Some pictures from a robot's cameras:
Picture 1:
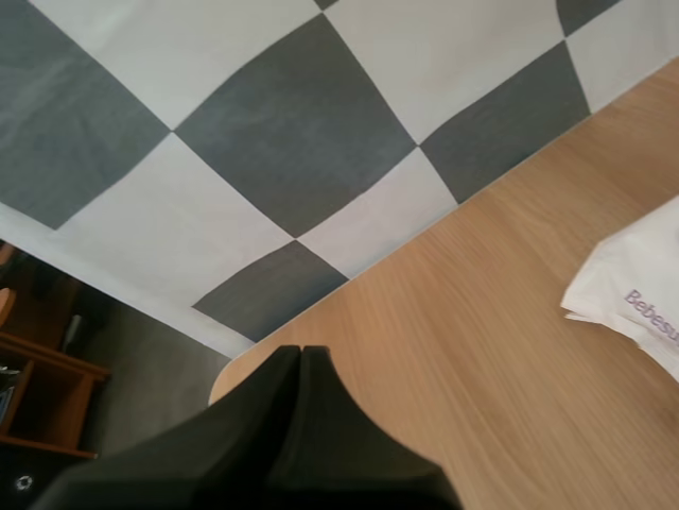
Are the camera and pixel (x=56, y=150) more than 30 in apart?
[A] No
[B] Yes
A
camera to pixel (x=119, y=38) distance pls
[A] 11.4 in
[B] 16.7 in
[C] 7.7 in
A
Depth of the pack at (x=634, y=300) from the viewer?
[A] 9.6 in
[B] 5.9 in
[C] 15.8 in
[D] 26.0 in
A
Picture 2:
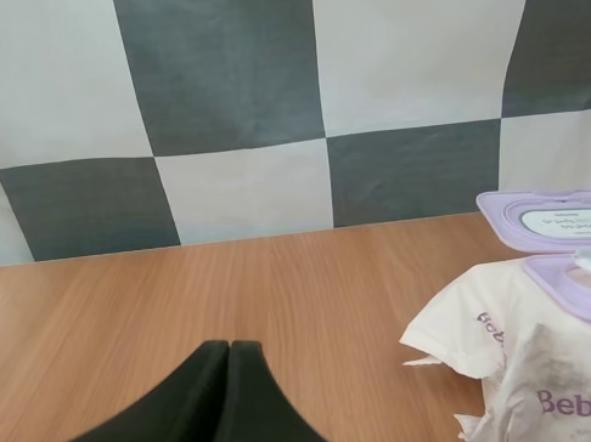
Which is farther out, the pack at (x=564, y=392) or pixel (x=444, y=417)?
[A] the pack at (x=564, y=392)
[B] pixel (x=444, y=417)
B
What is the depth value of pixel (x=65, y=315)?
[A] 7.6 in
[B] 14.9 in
B
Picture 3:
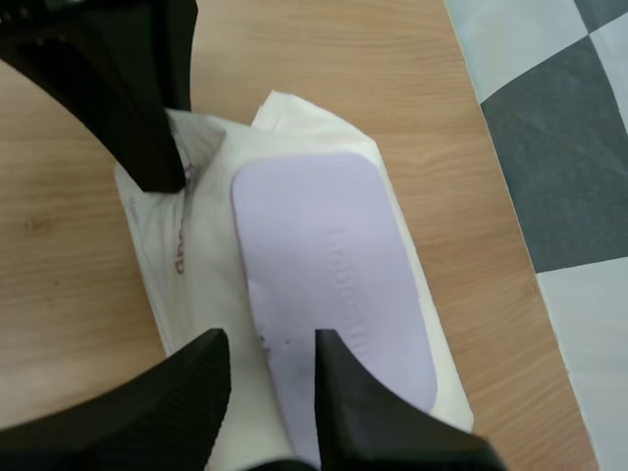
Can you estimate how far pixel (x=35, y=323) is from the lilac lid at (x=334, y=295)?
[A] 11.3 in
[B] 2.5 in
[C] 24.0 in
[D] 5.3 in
D
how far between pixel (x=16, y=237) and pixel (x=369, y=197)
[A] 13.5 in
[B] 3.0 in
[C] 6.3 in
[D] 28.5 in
C
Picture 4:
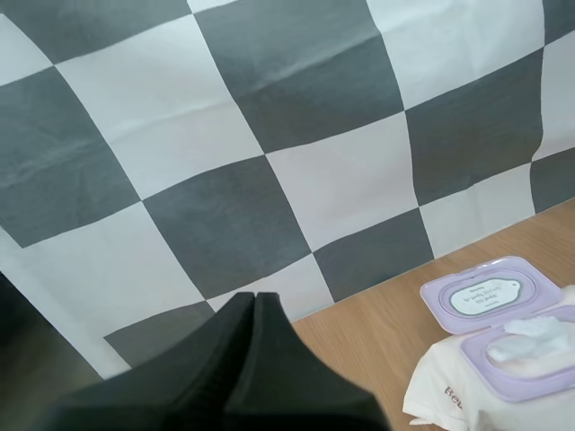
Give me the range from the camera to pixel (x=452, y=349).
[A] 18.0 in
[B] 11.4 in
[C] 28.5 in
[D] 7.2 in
B
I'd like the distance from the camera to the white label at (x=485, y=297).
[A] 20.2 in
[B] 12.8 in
B
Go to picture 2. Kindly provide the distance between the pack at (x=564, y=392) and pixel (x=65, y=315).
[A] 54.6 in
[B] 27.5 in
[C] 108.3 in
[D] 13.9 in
D
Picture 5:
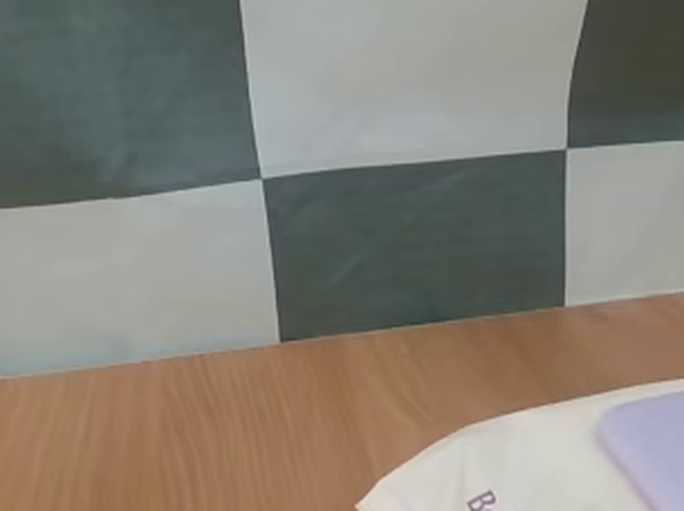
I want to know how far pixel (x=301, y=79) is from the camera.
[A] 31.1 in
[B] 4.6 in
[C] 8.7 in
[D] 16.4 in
D
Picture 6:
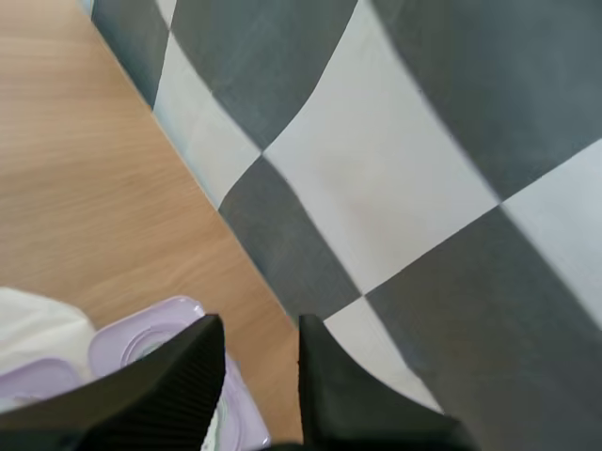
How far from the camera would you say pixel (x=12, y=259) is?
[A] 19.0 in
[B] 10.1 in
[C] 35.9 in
B
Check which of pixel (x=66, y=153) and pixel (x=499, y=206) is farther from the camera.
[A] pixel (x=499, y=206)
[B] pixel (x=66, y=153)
B
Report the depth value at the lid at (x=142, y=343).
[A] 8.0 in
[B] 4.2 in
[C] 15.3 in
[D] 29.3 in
A
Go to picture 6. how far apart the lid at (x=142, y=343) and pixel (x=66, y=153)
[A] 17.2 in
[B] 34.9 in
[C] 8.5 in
C
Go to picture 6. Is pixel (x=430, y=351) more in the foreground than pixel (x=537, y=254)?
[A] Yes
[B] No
B
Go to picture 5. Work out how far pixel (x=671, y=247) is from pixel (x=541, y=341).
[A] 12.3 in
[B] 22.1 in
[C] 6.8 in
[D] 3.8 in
D
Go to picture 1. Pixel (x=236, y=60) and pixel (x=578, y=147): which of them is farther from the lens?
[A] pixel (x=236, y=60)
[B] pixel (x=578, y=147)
B
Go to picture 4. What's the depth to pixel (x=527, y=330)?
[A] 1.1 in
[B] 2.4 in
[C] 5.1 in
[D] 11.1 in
D
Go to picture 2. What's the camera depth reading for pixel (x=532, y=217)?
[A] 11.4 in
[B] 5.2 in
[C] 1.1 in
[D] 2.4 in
A
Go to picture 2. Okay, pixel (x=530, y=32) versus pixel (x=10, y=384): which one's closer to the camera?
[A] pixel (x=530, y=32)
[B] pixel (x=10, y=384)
B
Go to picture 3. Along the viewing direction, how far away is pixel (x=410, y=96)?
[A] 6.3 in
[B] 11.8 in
B
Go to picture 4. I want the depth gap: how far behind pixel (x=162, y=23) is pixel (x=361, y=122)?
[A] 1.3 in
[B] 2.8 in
B
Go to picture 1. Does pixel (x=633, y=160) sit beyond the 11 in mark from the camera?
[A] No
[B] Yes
B
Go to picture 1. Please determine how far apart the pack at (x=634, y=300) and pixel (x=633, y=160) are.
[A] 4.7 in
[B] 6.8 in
B
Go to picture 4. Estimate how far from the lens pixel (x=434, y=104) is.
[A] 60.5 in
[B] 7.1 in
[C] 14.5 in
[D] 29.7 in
C
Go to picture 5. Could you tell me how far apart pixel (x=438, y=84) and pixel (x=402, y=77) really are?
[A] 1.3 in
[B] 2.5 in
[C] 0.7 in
C
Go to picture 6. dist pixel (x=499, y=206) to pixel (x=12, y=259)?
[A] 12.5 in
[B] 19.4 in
A
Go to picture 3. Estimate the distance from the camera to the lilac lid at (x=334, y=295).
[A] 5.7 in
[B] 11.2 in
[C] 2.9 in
A
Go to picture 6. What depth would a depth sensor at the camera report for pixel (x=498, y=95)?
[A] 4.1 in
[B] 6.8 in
B
